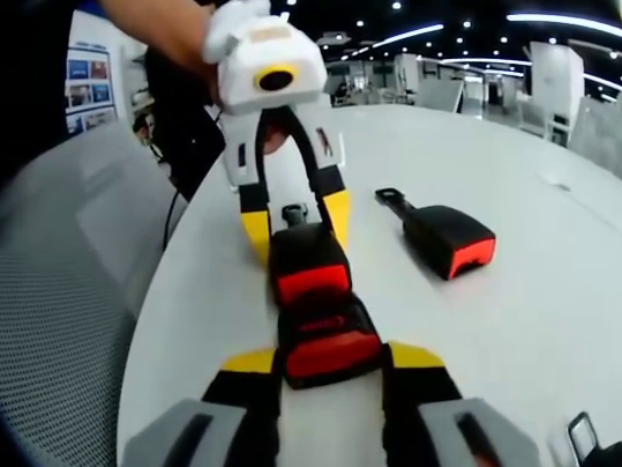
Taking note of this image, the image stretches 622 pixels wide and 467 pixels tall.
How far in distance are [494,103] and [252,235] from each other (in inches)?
252.35

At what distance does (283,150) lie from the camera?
55.9 centimetres

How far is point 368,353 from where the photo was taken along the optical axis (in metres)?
0.104

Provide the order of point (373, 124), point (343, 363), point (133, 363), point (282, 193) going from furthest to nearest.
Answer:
point (373, 124) → point (282, 193) → point (133, 363) → point (343, 363)

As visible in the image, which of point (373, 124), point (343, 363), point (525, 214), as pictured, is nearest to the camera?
point (343, 363)

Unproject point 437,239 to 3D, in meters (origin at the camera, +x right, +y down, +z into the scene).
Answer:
(0.087, 0.004, 0.152)

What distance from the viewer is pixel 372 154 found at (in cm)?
43.7

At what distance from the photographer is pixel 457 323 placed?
0.124m

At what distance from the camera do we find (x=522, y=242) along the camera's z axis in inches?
6.63

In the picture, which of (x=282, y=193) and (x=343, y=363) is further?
(x=282, y=193)

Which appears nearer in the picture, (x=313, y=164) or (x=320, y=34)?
(x=313, y=164)

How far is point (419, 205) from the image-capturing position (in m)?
0.252

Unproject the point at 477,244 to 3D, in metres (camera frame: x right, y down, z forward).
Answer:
(0.113, 0.007, 0.139)

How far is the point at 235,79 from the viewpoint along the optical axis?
111 mm

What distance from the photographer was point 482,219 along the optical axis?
21.1cm

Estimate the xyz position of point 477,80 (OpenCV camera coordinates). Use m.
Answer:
(3.973, -3.804, 4.037)

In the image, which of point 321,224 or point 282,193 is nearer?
point 321,224

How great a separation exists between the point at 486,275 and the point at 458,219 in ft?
0.164

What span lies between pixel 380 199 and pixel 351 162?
0.155 meters

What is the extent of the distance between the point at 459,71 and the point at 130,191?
270.57 inches

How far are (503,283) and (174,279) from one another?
0.925 ft

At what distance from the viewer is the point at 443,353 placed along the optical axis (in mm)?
110

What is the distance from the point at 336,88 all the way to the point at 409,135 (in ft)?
19.289
